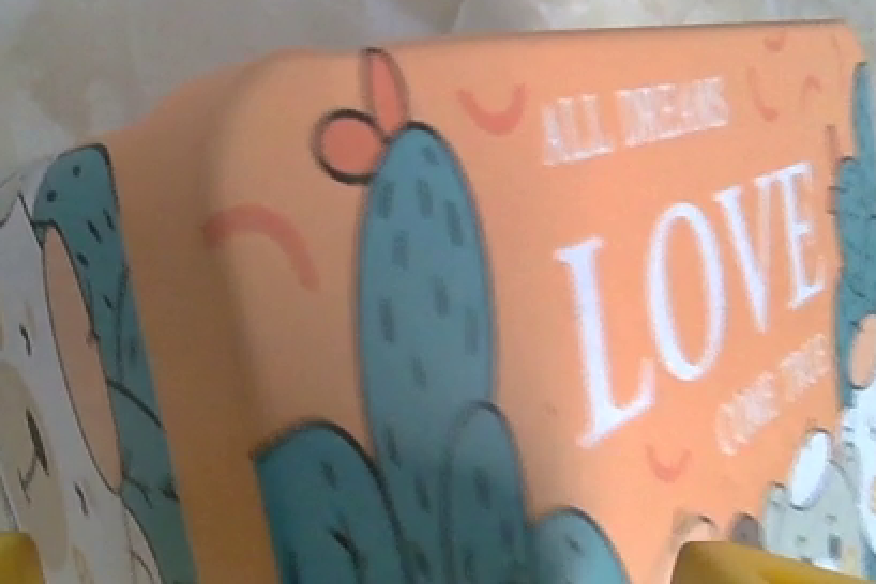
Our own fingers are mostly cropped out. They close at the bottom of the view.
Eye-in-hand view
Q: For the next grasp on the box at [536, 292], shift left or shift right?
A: right
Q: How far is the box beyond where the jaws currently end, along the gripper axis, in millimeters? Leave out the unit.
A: 15
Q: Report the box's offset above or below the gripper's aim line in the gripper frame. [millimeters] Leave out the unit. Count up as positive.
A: 29
